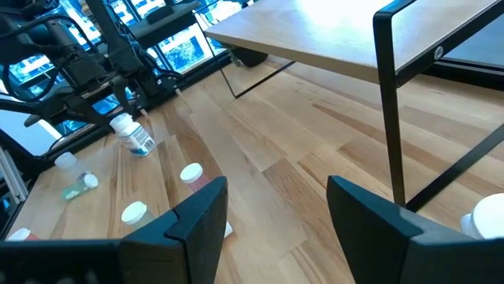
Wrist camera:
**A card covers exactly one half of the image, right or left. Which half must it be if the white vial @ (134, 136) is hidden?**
left

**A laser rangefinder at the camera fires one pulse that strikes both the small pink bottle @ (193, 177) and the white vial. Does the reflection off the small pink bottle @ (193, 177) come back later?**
no

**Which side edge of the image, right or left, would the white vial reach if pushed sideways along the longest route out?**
right

